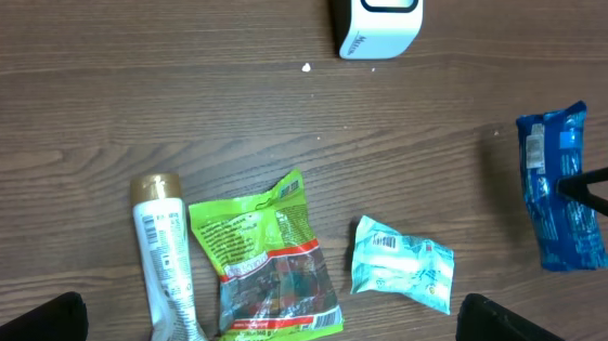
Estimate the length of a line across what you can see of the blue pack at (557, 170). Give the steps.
Actual size ≈ 16.3 cm
Endpoints: (548, 112), (574, 268)
Apparent size = √((574 − 548)² + (268 − 112)²) = 158 px
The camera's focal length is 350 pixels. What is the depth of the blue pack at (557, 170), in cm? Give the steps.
Depth = focal length × actual size ÷ apparent size = 350 × 16.3 ÷ 158 = 36.1 cm
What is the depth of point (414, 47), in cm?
46.6
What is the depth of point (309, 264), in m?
0.357
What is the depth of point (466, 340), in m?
0.084
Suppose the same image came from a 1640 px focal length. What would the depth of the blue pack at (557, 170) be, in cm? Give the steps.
Depth = focal length × actual size ÷ apparent size = 1640 × 16.3 ÷ 158 = 169.2 cm
